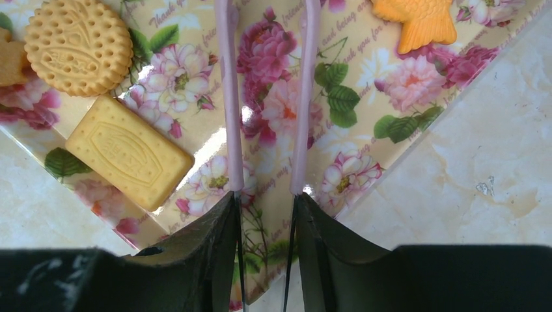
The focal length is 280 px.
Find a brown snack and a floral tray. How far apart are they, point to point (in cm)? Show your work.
Brown snack: at (77, 37), depth ≈ 13.3 cm
Floral tray: at (392, 91), depth ≈ 15.3 cm
Offset across the image ≈ 16.0 cm
Depth offset = 15.3 − 13.3 = 2.0 cm
Distance = √(offset across the image² + depth offset²) = √(16.0² + 2.0²) = 16.1 cm
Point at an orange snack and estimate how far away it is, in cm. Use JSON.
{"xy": [424, 17], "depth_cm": 13.8}
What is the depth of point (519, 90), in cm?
16.1
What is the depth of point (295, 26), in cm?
14.7
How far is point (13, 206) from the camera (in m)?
0.150
